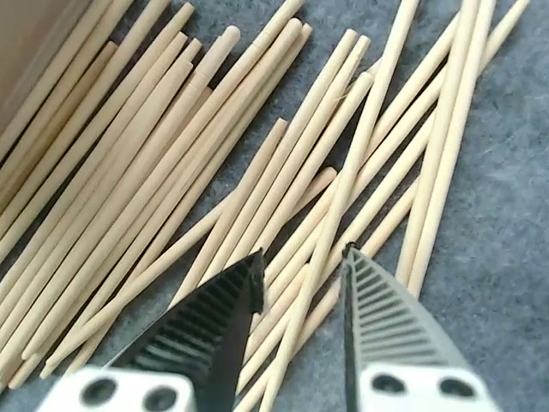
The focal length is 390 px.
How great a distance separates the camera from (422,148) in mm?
147

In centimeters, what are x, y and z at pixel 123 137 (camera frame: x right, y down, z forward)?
(-6.0, -2.7, 15.6)

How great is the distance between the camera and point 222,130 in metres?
0.148

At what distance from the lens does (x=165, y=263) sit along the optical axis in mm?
159

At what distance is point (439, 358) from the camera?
0.268 feet

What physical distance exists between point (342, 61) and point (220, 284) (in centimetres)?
8.9

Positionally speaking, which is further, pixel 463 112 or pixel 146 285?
pixel 146 285

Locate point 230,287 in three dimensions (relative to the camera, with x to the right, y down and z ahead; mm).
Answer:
(-13, 24, 115)

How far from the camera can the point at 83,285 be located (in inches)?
6.55

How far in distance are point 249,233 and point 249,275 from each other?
3.2cm

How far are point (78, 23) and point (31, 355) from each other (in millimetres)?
145

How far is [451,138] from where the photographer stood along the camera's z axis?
0.141 m

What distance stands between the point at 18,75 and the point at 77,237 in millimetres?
68

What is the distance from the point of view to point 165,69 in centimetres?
15.1

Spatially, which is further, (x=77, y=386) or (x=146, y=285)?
(x=146, y=285)

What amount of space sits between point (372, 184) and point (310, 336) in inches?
2.72

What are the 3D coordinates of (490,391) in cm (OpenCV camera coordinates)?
(9.0, 7.7, 16.1)

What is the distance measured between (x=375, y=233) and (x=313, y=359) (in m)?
0.061

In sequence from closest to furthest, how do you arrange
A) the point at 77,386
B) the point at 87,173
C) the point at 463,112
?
1. the point at 77,386
2. the point at 463,112
3. the point at 87,173

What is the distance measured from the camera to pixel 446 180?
14.4cm

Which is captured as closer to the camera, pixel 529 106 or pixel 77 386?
pixel 77 386

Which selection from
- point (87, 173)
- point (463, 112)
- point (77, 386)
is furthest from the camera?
point (87, 173)

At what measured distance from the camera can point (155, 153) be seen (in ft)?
0.502
